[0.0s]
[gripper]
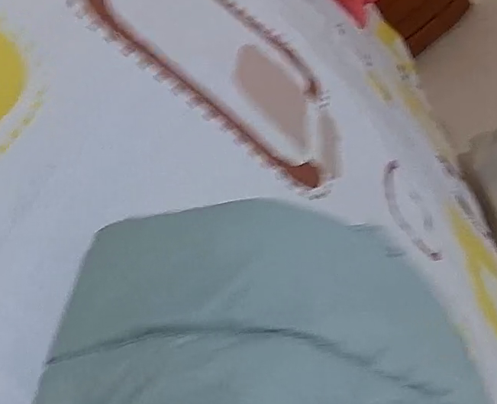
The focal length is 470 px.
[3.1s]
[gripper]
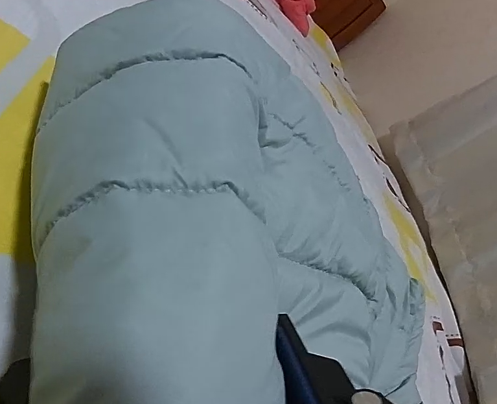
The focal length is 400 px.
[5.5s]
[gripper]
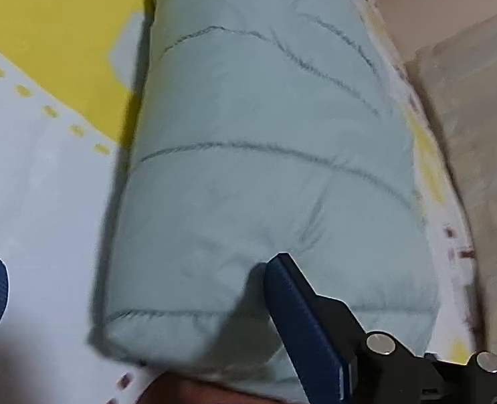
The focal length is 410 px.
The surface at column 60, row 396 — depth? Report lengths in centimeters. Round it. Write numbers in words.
ten centimetres
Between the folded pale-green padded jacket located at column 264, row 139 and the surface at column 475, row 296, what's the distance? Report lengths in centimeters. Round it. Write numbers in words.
eighty-nine centimetres
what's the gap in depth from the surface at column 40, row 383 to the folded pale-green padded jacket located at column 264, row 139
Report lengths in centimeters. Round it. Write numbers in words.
four centimetres
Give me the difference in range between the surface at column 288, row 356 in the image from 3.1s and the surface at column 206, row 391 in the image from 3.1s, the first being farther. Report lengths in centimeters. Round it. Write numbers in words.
two centimetres
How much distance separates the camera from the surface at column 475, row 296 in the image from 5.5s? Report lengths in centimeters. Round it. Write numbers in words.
eighty-two centimetres
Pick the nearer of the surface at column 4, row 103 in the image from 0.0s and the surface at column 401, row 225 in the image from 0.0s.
the surface at column 4, row 103 in the image from 0.0s
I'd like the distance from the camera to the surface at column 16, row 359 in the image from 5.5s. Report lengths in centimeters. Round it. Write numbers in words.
ten centimetres
